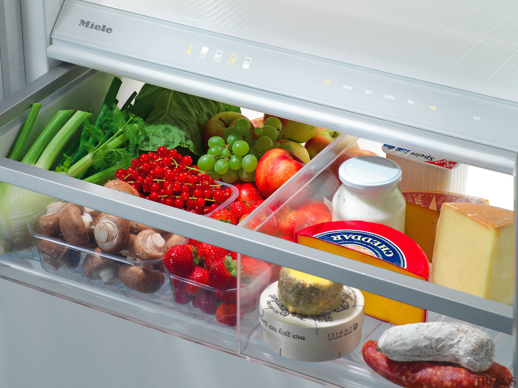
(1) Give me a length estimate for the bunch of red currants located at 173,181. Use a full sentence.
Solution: The true length of the bunch of red currants located at 173,181, not its pixel size, is 0.145 metres.
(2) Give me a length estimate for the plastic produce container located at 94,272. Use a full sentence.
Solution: The true length of the plastic produce container located at 94,272, not its pixel size, is 0.186 metres.
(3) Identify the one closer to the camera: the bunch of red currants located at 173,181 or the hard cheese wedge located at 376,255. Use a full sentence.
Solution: When the bunch of red currants located at 173,181 and the hard cheese wedge located at 376,255 are compared by distance to the camera, the closer is the hard cheese wedge.
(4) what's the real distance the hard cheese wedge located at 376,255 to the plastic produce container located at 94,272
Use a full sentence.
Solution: Measured point to point, the hard cheese wedge located at 376,255 and the plastic produce container located at 94,272 are 0.351 metres apart.
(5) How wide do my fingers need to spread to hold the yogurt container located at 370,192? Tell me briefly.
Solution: The yogurt container located at 370,192 measures 0.091 metres across.
